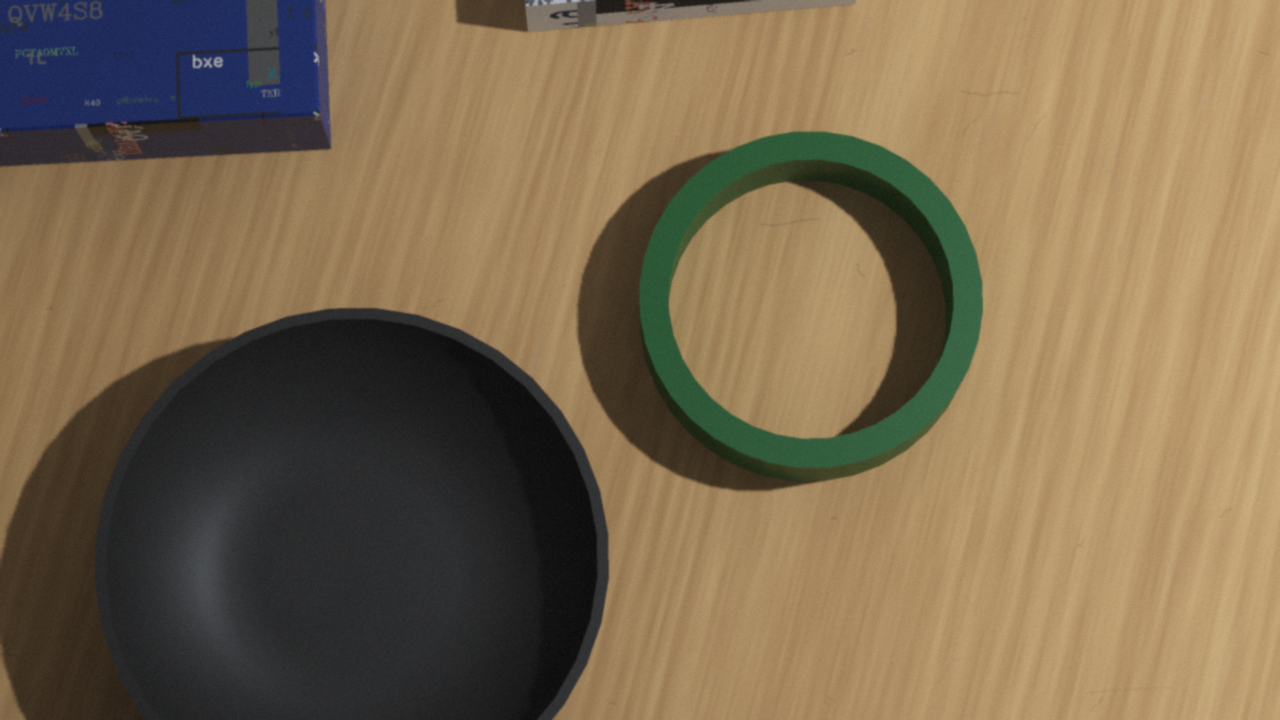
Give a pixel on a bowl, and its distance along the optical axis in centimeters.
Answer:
(352,532), 95.1 centimeters

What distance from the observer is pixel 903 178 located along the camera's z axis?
3.113 ft

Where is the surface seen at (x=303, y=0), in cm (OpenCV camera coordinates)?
(-9.0, -9.6, 94.3)

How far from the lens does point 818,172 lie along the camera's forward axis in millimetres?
964

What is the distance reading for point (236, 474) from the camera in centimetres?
95.1

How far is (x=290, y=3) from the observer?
94.2cm

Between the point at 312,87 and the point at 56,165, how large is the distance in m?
0.08

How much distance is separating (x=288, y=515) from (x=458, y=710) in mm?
71

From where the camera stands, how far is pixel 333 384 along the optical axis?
3.117 ft

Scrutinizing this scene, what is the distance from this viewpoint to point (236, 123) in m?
0.94

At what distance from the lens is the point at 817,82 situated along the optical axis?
978 millimetres

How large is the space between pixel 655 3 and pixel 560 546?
0.15m

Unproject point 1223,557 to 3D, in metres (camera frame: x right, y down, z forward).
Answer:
(0.157, 0.053, 0.954)

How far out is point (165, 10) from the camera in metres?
0.94

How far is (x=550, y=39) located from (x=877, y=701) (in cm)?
20.3
